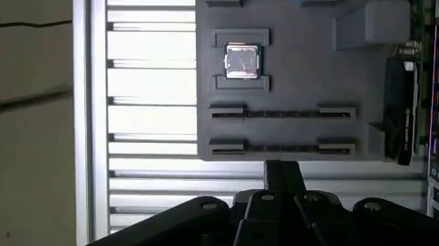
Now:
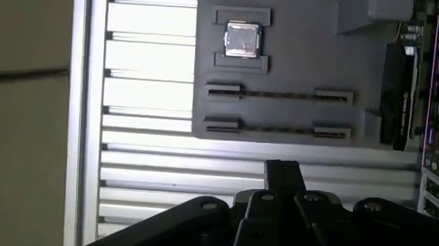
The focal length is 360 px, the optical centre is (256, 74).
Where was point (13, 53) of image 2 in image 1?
[15, 74]
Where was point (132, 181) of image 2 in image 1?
[142, 206]
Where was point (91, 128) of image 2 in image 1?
[97, 156]
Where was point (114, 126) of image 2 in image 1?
[121, 153]
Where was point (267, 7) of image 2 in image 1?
[265, 28]
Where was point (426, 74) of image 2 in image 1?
[427, 84]
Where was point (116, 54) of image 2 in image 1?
[118, 82]
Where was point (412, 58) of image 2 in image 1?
[412, 74]
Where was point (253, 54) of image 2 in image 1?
[254, 75]
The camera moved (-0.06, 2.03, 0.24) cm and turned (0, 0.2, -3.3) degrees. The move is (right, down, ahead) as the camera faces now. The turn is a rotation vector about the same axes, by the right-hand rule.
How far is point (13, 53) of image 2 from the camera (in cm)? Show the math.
Match in image 1: (15, 74)
Lens distortion: small
Without the rotation = (15, 74) rotated by (0, -0.2, 3.3) degrees = (14, 60)
Shift in y = 60 - 53 = 7 px, too small to triangulate
Estimated depth ≈ 116.7 cm
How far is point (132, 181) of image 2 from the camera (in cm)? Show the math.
Match in image 1: (142, 206)
Lens distortion: small
Without the rotation = (142, 206) rotated by (0, -0.2, 3.3) degrees = (133, 199)
Shift in y = 199 - 181 = 18 px
Pixels from centre = 199 - 74 = 125 px
Depth = (focal length * move down - pixels from centre * move ahead) / shift = (360 * 2.03 - 125 * 0.24) / 18 = (730.8 - 30) / 18 = 700.8 / 18 = 38.9 cm
